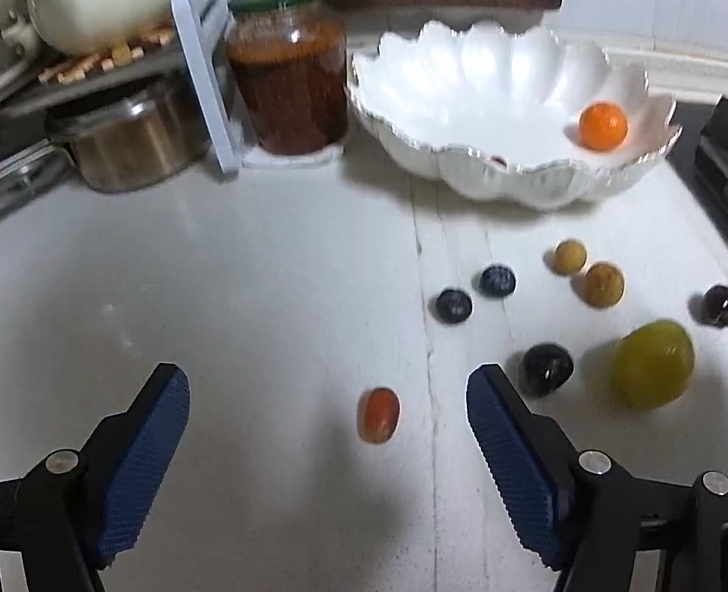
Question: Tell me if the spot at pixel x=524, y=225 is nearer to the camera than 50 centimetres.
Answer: Yes.

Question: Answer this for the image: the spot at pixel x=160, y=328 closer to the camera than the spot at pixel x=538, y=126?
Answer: Yes.

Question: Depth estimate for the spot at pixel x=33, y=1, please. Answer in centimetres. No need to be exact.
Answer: 25 centimetres.

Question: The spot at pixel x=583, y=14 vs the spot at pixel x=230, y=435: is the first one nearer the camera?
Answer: No.

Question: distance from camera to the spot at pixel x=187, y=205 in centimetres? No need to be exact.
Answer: 37 centimetres.

